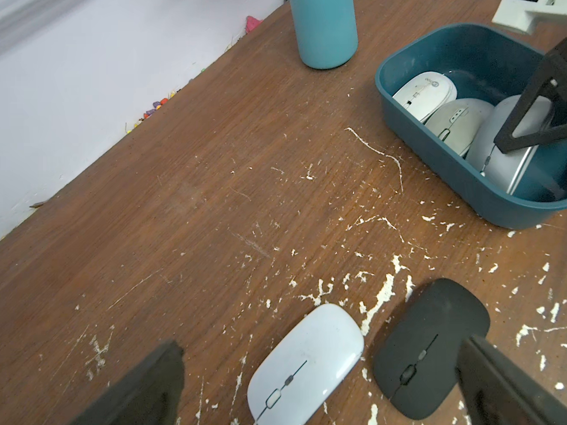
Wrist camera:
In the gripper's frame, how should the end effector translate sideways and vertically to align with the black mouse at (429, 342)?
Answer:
Aligning the claw with the black mouse at (429, 342) in the end effector's frame takes 9.4 cm to the right and 12.2 cm down.
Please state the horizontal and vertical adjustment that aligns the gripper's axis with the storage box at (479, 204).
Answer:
Aligning the claw with the storage box at (479, 204) in the tool frame takes 16.1 cm to the right and 5.1 cm down.
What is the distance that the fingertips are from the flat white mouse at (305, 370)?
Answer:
About 17.2 cm from the flat white mouse at (305, 370).
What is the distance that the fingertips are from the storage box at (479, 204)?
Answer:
About 24.9 cm from the storage box at (479, 204).
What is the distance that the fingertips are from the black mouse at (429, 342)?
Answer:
About 18.1 cm from the black mouse at (429, 342).
